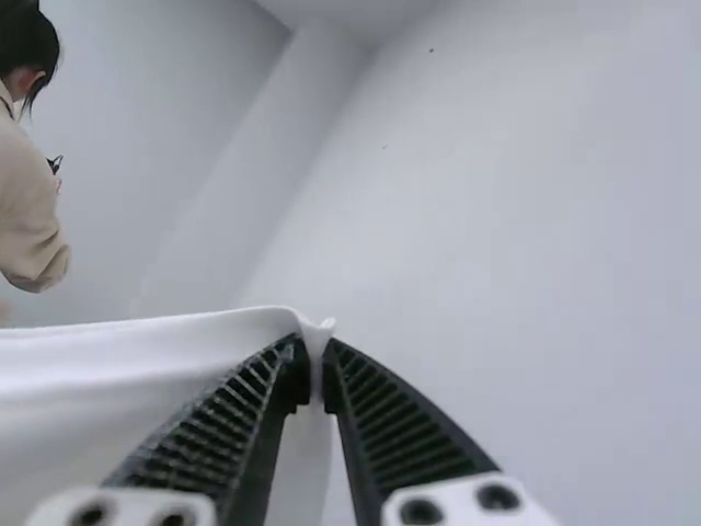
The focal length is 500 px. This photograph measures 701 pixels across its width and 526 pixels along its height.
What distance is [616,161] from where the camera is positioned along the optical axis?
450 mm

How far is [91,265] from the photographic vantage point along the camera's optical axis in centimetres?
126.5

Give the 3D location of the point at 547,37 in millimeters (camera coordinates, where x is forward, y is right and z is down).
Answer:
(651, 264, -285)

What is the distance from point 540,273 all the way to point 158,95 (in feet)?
3.877

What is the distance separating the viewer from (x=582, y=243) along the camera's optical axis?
0.432 m

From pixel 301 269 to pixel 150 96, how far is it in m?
0.740

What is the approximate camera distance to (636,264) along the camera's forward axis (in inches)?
14.90

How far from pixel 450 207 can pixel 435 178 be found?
0.083 meters

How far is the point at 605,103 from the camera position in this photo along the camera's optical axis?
0.499 metres

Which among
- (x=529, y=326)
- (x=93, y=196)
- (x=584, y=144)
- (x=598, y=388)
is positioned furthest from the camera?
(x=93, y=196)

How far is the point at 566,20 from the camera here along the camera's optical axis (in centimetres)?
63.5

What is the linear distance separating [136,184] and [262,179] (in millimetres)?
361

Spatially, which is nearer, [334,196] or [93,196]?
[334,196]

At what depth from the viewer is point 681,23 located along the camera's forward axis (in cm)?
47.4

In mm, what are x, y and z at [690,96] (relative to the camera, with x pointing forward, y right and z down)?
(421, 294, -135)

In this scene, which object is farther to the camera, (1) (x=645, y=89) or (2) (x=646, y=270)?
(1) (x=645, y=89)

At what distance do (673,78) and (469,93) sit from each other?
1.056 feet

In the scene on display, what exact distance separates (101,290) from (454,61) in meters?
1.002

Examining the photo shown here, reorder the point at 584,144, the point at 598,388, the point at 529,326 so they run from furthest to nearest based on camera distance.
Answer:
the point at 584,144 > the point at 529,326 > the point at 598,388

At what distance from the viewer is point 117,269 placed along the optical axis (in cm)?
128.5

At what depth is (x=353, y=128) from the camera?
1.084m

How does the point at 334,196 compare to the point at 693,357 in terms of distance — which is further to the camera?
the point at 334,196

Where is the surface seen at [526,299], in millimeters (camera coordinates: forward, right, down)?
(450, 164, 39)
